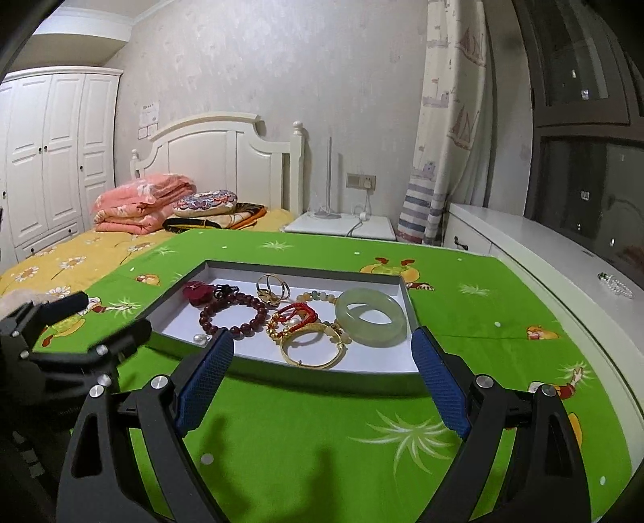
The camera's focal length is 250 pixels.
The distance from the camera to the green cartoon-print sheet at (322, 434) comes out to 0.15 meters.
Of the surface at (382, 193) and the small black charm at (226, 289), the one sitting further away is the surface at (382, 193).
The depth of the surface at (294, 126) is 1.29 meters.
The surface at (388, 288) appears at a camera distance of 0.33 meters.
The extra depth of the surface at (215, 172) over the surface at (525, 244) is 1.08 meters.
The surface at (253, 179) sits 1.47 meters from the camera.
